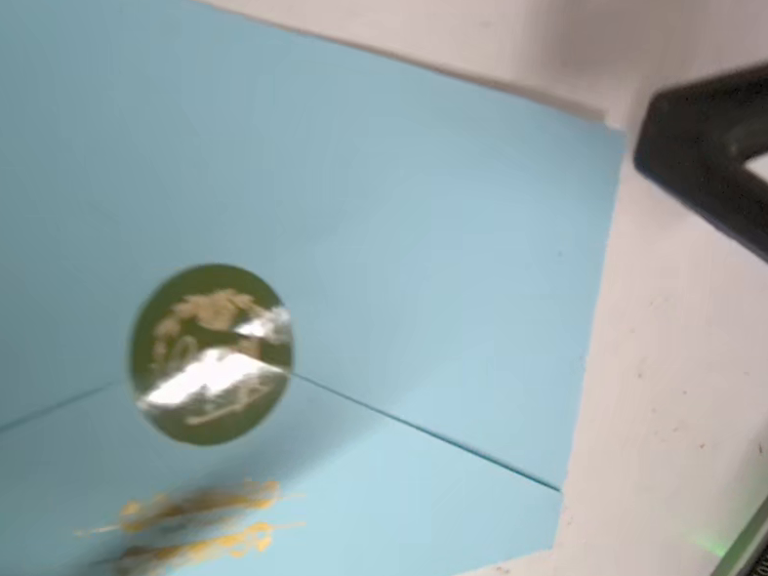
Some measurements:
How wide do my fingers need to spread to hold the round dark green seal? [centimetres] No need to be exact. Leave out the unit. 3
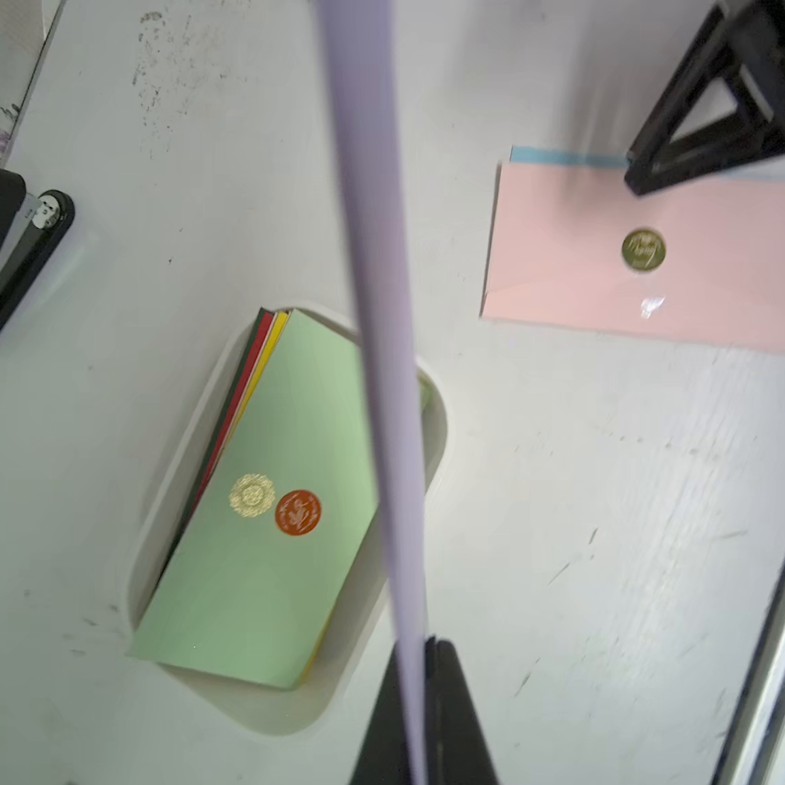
How wide do my fingers need to spread to hold the pale green paper envelope seen at (x=250, y=583)? [centimetres] No need to be exact. Leave out the unit. 10
